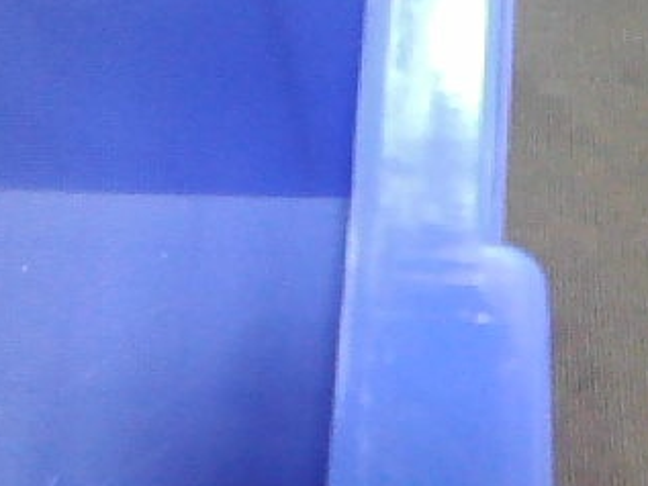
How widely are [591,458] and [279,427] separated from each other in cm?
10.8

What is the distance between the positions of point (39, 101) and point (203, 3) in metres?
0.06

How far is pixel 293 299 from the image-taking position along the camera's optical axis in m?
0.30

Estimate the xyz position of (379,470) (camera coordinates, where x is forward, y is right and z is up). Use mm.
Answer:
(102, 5, -23)

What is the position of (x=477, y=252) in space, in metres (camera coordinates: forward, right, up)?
(0.108, 0.016, -0.001)

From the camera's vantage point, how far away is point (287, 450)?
285 millimetres

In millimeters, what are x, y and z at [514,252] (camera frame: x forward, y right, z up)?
(108, 20, -1)

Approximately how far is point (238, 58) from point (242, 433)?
10.4cm

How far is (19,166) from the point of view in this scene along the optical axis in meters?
0.31

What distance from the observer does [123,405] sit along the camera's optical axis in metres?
0.29

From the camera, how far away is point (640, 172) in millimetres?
385

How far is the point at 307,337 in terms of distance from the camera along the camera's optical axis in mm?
296

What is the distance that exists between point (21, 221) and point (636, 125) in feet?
0.76

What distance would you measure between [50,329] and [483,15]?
217 mm

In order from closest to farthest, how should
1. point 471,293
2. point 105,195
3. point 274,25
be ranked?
point 471,293 → point 274,25 → point 105,195

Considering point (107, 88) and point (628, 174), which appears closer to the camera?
point (107, 88)

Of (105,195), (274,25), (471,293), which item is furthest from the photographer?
(105,195)

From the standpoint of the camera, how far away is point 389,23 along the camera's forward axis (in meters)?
0.12

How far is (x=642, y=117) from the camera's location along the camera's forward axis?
399 millimetres

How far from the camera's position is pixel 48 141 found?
29.9cm

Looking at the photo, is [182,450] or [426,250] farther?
[182,450]

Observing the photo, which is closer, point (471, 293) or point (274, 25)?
point (471, 293)

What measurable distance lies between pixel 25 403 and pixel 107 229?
5.7 cm
